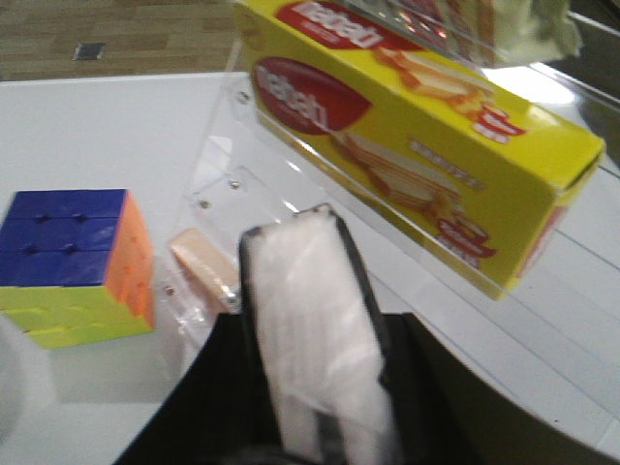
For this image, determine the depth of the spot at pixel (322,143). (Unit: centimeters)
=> The depth is 28.3 cm.
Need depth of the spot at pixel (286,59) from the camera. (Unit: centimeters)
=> 26.1 cm from the camera.
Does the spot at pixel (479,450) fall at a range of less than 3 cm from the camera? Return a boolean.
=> False
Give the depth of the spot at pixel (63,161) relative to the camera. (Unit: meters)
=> Roughly 0.522 m.
